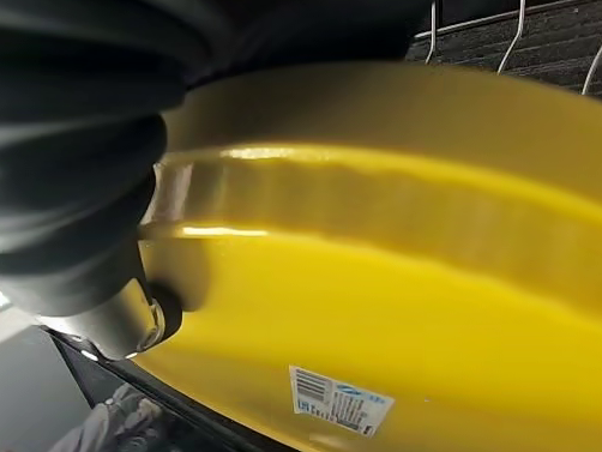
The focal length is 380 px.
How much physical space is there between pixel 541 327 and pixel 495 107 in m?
0.051

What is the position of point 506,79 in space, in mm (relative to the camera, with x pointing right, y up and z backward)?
(33, 24, -69)

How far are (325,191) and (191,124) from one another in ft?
0.106

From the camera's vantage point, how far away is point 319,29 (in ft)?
0.232

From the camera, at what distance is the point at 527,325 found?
0.090 metres

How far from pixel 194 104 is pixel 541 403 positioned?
119 mm

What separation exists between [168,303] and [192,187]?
2.23 inches

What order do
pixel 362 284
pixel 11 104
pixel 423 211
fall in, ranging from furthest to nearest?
pixel 362 284, pixel 423 211, pixel 11 104

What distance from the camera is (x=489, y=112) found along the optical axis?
0.066 m

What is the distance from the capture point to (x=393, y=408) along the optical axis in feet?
0.458

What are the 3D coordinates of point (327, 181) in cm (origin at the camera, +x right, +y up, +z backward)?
(0.4, 0.8, -6.7)

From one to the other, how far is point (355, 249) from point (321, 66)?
0.117ft

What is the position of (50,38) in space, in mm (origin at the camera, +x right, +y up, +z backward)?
(-27, 21, -40)

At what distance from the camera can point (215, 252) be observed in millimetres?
100

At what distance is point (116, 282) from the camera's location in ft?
0.239

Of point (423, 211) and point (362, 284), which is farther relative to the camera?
point (362, 284)

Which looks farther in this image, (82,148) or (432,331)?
(432,331)

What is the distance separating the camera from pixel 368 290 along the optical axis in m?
0.097

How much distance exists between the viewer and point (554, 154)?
0.063 m

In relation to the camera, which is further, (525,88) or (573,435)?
(573,435)

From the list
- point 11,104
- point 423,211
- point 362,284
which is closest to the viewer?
point 11,104

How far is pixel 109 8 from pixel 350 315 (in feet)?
0.294

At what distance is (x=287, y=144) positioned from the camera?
68 millimetres
